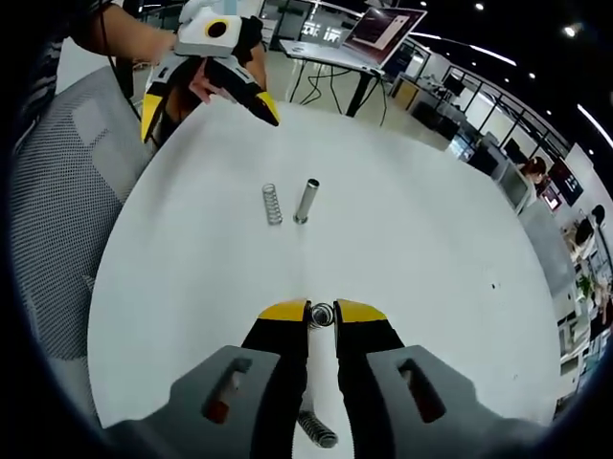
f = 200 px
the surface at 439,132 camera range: 367.9 cm.
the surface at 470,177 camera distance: 59.7 cm.
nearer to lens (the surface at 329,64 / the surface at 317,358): The surface at 317,358.
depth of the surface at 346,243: 23.3 cm.
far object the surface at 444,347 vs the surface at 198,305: The surface at 444,347.
